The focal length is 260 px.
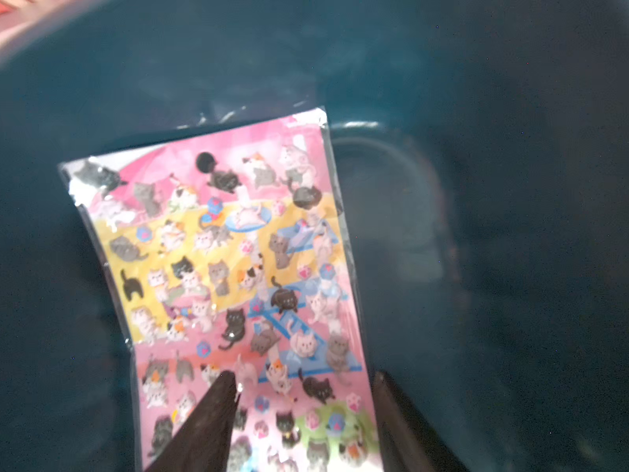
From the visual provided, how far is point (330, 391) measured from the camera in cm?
10.3

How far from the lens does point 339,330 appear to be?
105 millimetres

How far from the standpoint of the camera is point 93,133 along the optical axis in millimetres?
97

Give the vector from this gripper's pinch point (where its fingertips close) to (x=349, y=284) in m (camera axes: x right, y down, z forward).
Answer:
(0.017, -0.033, 0.010)

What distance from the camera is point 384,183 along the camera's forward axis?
0.105 metres

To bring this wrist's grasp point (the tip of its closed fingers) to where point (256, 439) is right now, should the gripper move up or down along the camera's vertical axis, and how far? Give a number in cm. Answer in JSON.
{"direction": "down", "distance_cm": 2.6}

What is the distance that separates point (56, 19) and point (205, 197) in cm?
6.4

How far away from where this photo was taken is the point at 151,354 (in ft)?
0.380

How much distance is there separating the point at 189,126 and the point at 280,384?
10.5cm

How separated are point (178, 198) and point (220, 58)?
0.054 m

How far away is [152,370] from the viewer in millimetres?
115

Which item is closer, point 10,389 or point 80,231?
point 10,389

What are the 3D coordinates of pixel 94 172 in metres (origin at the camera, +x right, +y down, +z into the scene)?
(-0.092, -0.025, 0.106)

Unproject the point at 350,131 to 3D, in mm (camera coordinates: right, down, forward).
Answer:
(14, -39, 108)

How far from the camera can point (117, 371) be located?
11.7 centimetres

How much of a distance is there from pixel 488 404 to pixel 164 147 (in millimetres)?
151

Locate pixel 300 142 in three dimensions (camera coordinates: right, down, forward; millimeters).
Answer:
(-6, -36, 108)

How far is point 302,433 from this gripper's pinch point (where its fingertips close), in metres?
0.023

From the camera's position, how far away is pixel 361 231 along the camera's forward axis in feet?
0.348

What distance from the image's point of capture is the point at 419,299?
10.0cm

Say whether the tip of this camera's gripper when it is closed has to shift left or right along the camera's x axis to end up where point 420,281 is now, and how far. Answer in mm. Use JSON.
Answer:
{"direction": "right", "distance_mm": 43}

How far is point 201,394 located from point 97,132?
4.23 inches

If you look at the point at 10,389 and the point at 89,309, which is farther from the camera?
the point at 89,309
